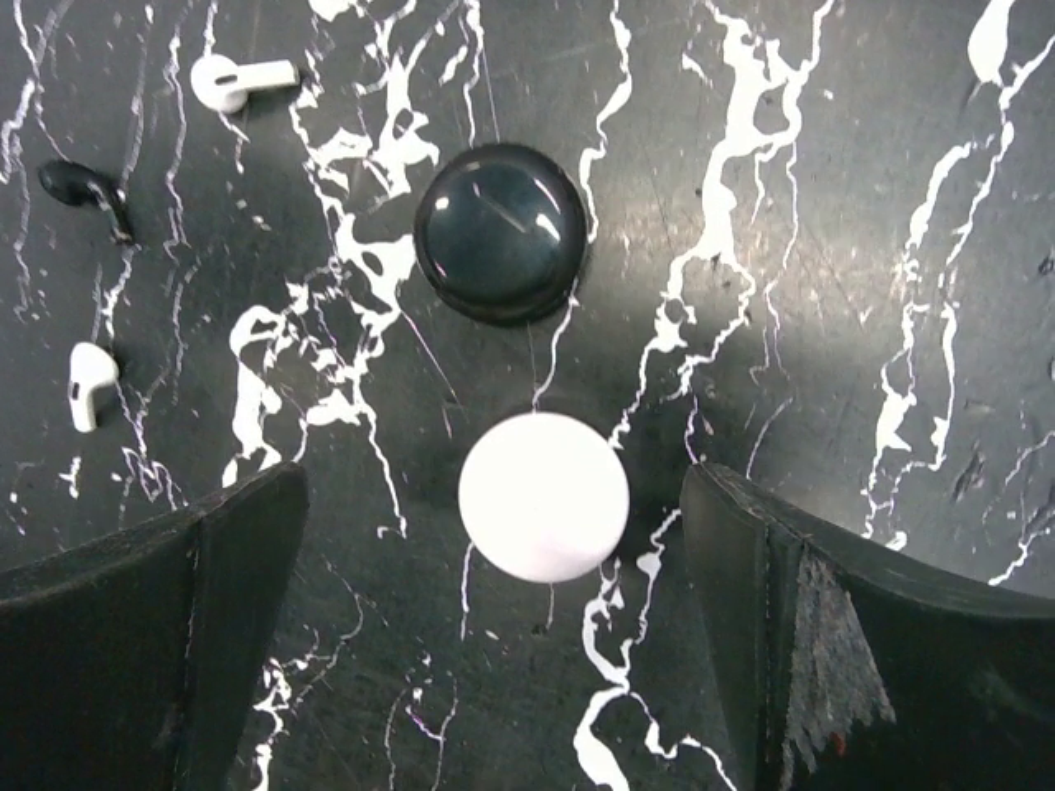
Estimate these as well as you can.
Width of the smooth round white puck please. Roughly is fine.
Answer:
I'd estimate 49 mm.
